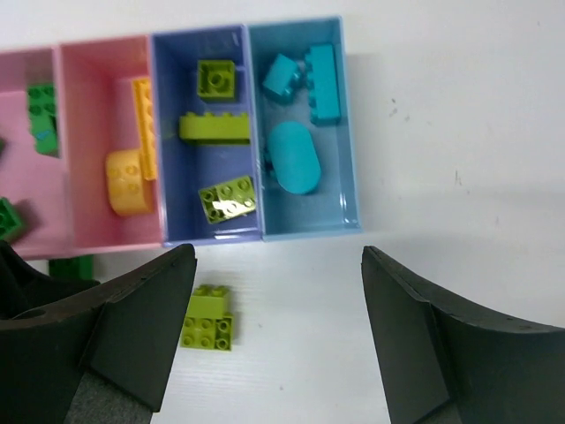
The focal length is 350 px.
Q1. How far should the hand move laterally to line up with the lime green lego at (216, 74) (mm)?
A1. Centering the tool tip on the lime green lego at (216, 74) calls for a sideways translation of 62 mm to the left.

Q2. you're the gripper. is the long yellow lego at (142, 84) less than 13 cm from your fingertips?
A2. No.

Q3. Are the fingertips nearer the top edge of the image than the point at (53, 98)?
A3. No.

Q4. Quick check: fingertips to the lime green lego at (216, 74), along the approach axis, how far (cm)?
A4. In the pointing direction, the distance still to close between the jaws and the lime green lego at (216, 74) is 21.1 cm.

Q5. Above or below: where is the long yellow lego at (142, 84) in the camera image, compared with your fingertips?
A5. In the camera image, the long yellow lego at (142, 84) is above the fingertips.

